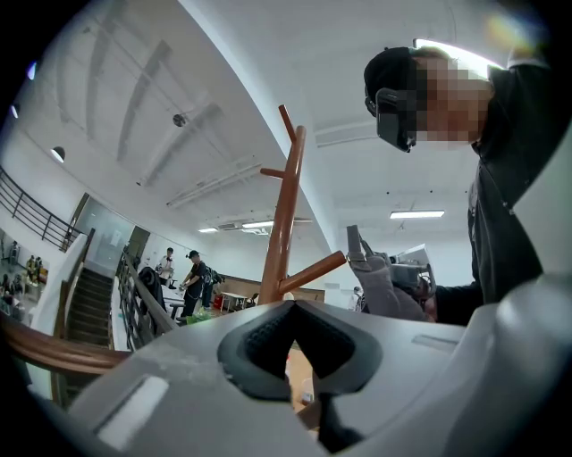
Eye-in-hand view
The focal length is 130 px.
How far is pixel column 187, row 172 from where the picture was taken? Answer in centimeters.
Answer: 288.4 cm
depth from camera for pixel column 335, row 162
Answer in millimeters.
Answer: 2379 mm
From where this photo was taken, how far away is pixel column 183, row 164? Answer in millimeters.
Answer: 2656 mm
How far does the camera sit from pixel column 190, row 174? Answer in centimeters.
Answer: 294.4 cm
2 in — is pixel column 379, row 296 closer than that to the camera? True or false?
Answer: False
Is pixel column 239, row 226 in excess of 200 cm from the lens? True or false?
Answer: True
